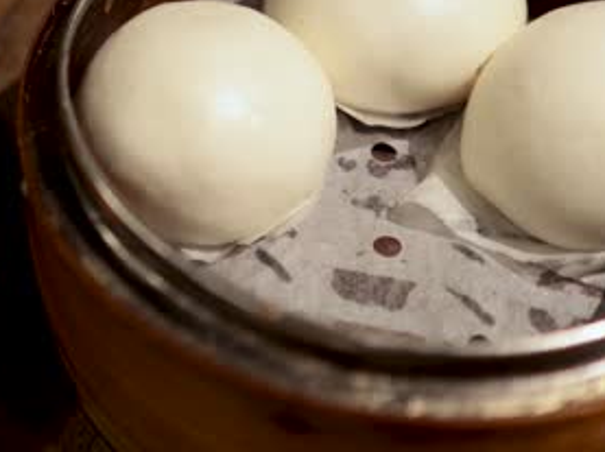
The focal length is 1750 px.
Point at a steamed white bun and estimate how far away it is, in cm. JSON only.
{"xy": [208, 121], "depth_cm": 39.2}
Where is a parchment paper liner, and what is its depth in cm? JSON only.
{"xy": [422, 250], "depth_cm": 40.6}
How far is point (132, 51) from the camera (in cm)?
40.1
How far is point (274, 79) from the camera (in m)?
0.400
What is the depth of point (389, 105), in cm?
42.5
